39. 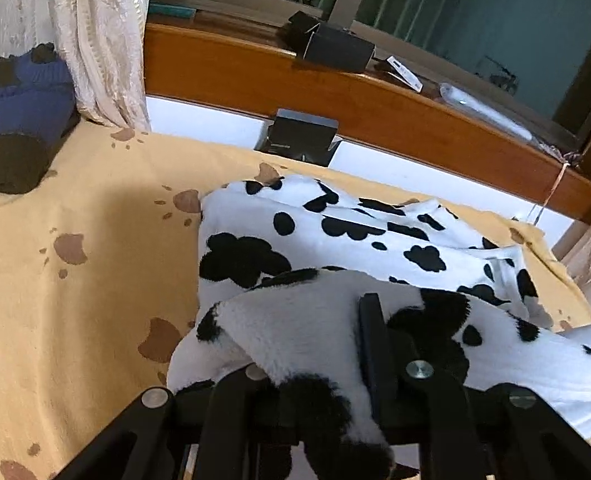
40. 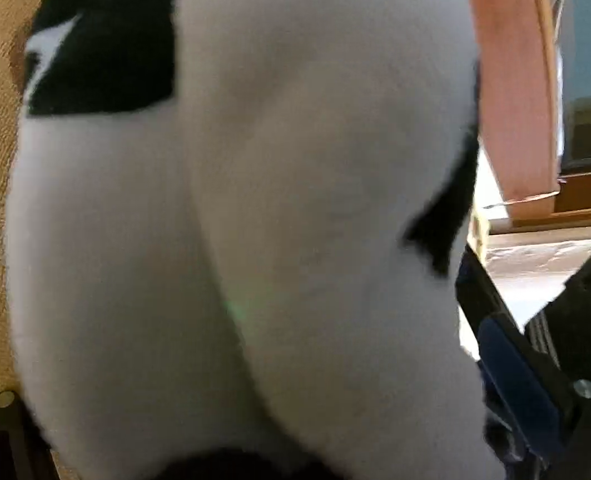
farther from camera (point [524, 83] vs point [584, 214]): point [584, 214]
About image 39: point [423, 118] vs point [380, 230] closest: point [380, 230]
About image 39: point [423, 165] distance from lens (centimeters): 57
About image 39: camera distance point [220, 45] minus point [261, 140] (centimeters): -11
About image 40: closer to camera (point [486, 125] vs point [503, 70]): point [503, 70]
